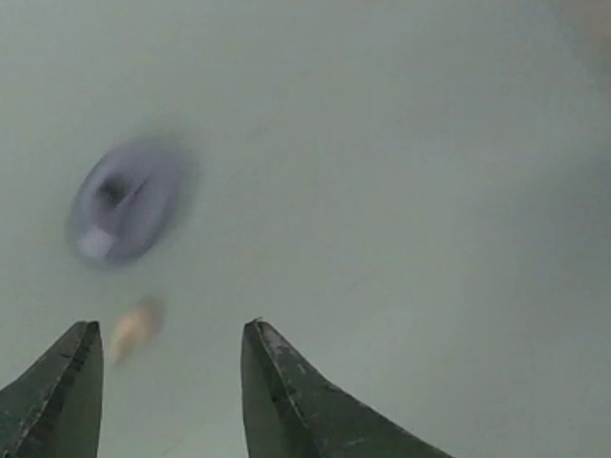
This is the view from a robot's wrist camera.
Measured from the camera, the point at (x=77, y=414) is 9.0 cm away.
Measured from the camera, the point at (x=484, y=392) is 44.3 cm away.
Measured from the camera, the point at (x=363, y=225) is 44.2 cm away.
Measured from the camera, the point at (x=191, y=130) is 41.8 cm away.
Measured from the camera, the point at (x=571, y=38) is 52.9 cm away.
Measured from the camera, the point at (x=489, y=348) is 45.1 cm away.
